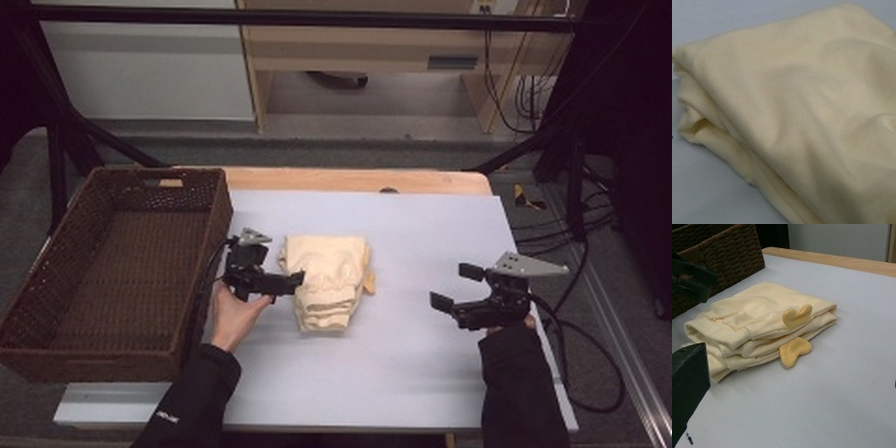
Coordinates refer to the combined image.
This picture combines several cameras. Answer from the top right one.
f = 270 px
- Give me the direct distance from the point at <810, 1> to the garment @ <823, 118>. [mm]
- ~167 mm
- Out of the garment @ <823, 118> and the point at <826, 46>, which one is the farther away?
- the point at <826, 46>
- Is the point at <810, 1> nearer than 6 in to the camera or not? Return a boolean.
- false
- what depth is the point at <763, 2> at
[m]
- ~0.255 m
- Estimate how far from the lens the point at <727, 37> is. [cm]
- ~17.5 cm
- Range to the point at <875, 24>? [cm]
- ~21.9 cm
